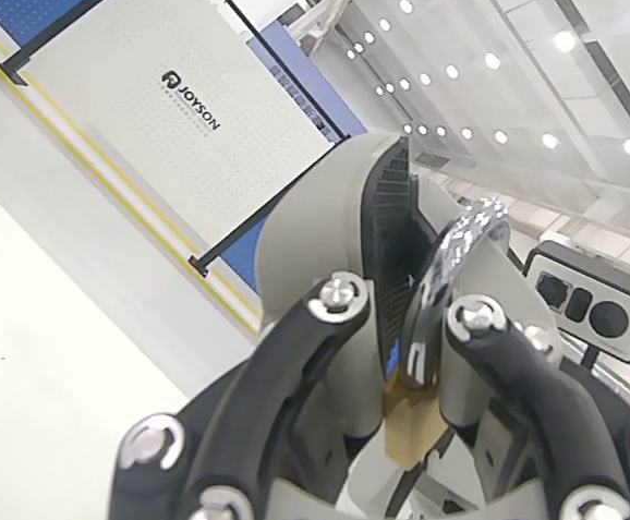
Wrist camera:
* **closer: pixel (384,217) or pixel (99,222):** pixel (384,217)
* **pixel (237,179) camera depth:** 9.7 ft
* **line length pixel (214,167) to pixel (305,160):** 1.6 ft
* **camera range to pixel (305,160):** 9.8 ft
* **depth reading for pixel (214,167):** 9.7 ft
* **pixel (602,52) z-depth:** 17.2 ft
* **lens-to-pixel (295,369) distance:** 0.3 ft
